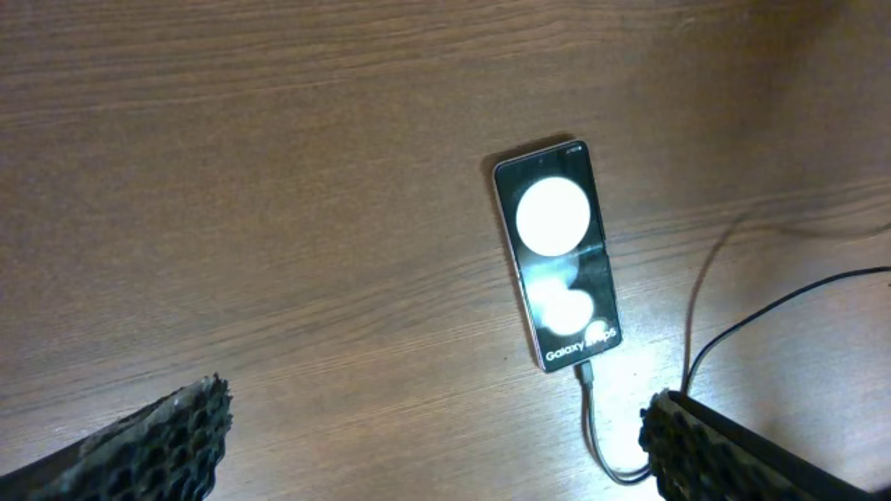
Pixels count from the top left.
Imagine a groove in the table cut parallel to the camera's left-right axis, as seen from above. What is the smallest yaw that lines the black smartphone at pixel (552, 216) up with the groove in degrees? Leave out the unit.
74
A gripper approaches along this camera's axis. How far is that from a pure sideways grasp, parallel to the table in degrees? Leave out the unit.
74
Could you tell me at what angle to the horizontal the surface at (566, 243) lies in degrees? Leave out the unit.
2
